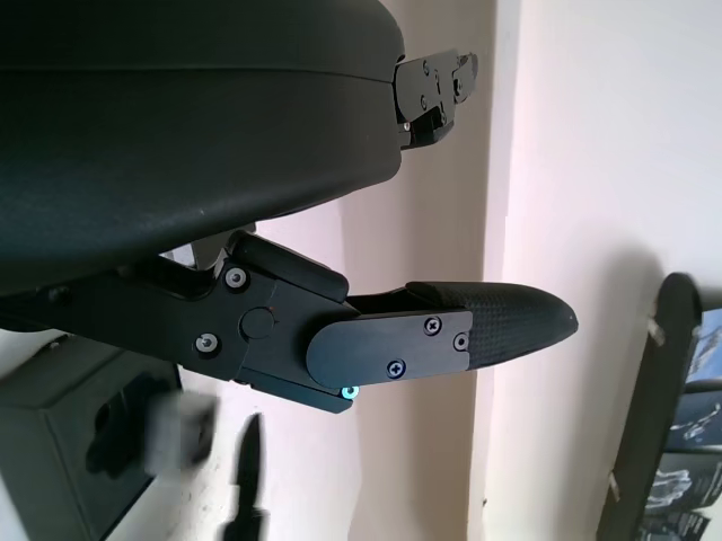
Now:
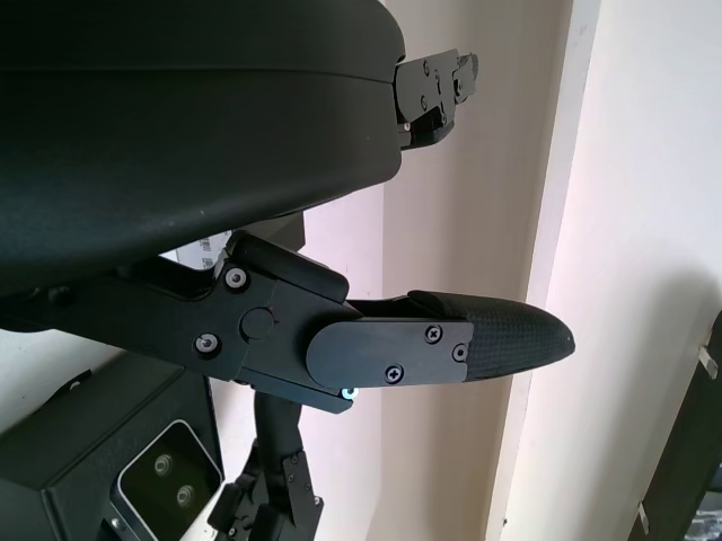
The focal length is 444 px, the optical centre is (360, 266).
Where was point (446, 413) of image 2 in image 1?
[423, 399]
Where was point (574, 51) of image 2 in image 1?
[505, 52]
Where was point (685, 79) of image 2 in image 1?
[607, 74]
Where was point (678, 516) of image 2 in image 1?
[642, 478]
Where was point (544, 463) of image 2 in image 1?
[519, 442]
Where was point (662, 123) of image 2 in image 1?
[592, 114]
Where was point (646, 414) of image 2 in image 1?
[608, 386]
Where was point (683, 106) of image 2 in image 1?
[608, 98]
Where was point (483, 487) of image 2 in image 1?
[464, 470]
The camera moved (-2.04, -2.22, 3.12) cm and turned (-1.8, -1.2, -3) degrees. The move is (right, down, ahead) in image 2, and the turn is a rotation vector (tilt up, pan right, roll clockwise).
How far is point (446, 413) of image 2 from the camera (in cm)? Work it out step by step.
In image 1: (423, 399)
Lens distortion: small
Corrected for the turn = (423, 399) rotated by (1.8, 1.2, 3) degrees = (425, 388)
Shift in y = 388 - 413 = -25 px
Pixels from centre = 388 - 266 = 122 px
Depth = (focal length × move down - pixels from centre × move ahead) / shift = (444 × (-2.22) - 122 × 3.12) / (-25) = (-985.68 - 380.64) / (-25) = -1366.32 / (-25) = 54.7 cm
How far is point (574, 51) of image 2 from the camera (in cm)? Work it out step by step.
In image 1: (505, 52)
Lens distortion: small
Corrected for the turn = (505, 52) rotated by (1.8, 1.2, 3) degrees = (529, 41)
Shift in x = 529 - 574 = -45 px
Pixels from centre = 529 - 360 = 169 px
Depth = (focal length × move right - pixels from centre × move ahead) / shift = (444 × (-2.04) - 169 × 3.12) / (-45) = (-905.76 - 527.28) / (-45) = -1433.04 / (-45) = 31.8 cm
